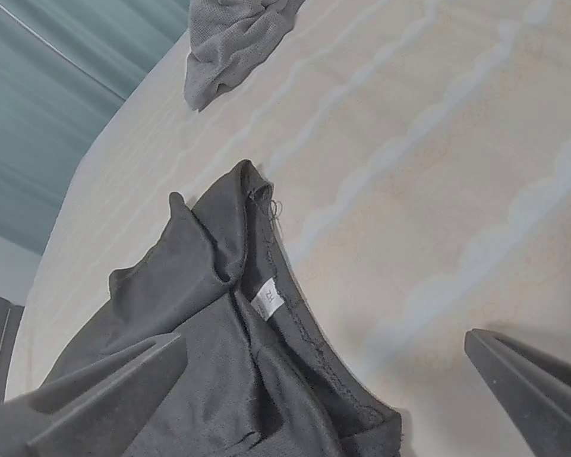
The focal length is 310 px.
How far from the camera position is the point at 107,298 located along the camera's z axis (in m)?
0.350

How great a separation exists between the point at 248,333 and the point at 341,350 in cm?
5.6

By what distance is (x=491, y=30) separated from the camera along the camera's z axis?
139 millimetres

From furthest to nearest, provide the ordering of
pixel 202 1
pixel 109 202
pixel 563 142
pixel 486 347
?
pixel 109 202, pixel 202 1, pixel 563 142, pixel 486 347

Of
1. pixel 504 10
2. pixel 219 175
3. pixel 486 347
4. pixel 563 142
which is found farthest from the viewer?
pixel 219 175

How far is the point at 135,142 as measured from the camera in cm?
60.8

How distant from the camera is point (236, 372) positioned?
159 mm

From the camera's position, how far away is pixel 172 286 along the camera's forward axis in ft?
0.776

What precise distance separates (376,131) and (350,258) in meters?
0.080

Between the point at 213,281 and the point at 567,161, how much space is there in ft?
0.638

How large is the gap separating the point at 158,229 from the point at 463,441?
0.318 m

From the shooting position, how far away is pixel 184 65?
0.645 m

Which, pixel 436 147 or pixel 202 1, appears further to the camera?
pixel 202 1

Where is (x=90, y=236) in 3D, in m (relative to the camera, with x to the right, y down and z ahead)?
(-0.362, 0.023, 0.527)

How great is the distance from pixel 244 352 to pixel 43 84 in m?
1.955

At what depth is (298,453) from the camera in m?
0.120

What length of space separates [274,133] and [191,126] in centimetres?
19.8

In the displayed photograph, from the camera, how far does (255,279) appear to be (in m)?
0.189

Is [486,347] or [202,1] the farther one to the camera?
[202,1]

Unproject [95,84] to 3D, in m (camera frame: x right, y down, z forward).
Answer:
(-1.045, -0.738, 1.416)

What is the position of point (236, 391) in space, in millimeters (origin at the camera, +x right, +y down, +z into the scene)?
(-26, 86, 154)

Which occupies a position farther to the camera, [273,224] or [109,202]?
[109,202]

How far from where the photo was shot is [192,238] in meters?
0.241
